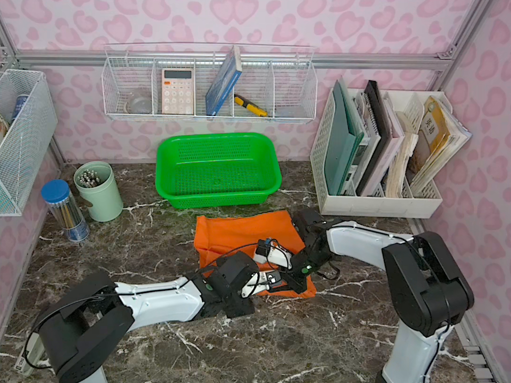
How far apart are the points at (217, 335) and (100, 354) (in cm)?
44.9
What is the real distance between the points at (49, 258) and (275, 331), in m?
0.650
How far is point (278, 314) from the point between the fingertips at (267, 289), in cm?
6.6
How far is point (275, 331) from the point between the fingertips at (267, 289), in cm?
10.1
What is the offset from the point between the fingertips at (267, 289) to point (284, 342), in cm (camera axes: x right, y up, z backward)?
3.0, -11.1, 6.0
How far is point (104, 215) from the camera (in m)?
1.092
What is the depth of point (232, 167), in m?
1.216
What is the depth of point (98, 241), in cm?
102.9
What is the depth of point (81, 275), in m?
0.964
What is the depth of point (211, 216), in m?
1.084
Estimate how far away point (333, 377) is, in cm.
79.8
